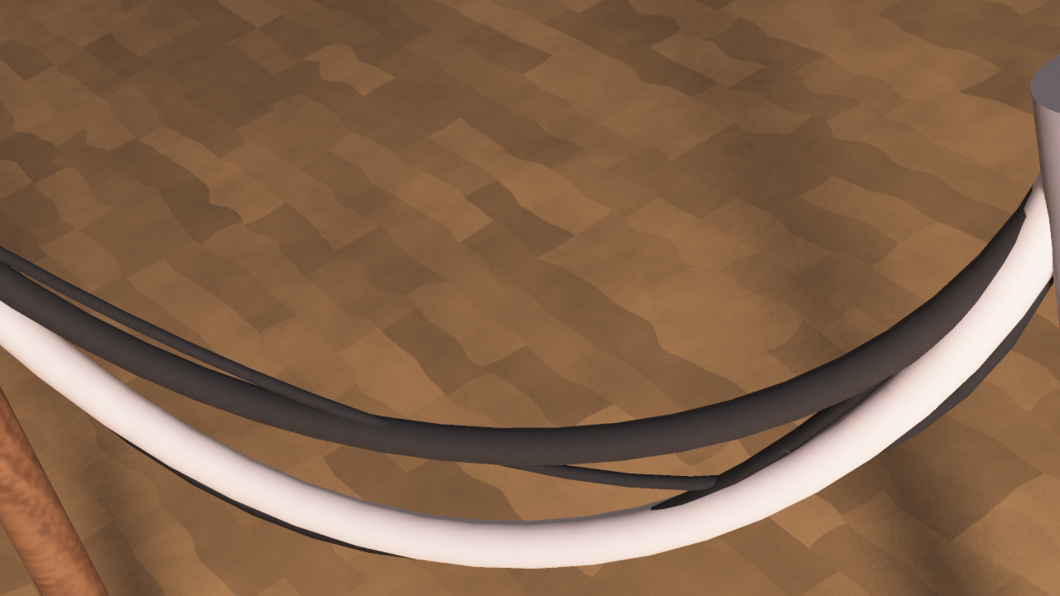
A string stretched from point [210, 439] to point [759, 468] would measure 16 centimetres.
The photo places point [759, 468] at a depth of 45 centimetres.
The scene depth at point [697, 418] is 45 centimetres.
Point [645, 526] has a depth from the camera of 47 centimetres.
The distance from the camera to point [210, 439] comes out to 52 centimetres.
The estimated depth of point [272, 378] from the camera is 50 centimetres.
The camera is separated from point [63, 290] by 50 centimetres.
